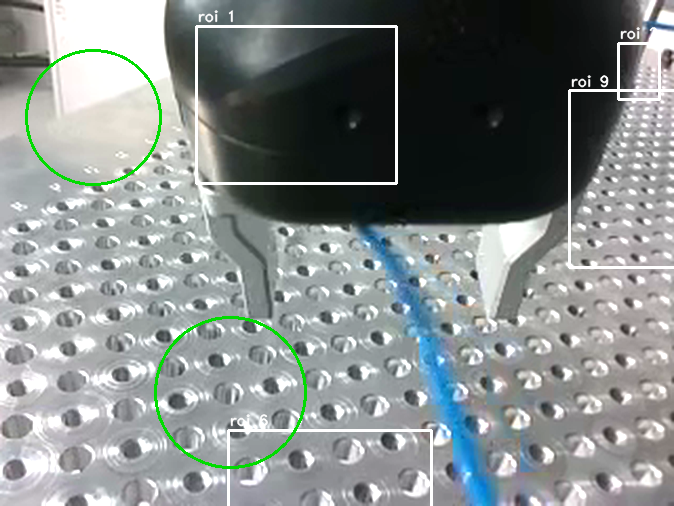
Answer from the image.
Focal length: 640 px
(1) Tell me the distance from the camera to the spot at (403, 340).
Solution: Its depth is about 8.8 inches.
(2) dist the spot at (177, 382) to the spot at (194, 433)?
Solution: I'd say 0.8 inches.
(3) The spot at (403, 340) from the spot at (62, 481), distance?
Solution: Just about 4.5 inches.
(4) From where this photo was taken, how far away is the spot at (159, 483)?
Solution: Estimated at 6.4 inches.
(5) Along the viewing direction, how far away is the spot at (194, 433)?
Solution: It's about 7.0 inches away.
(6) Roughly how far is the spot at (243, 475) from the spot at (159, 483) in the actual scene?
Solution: It's about 0.8 inches.
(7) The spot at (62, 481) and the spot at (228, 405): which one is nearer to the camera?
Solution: The nearer one is the spot at (62, 481).
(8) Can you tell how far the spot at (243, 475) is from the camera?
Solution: Close to 6.6 inches.
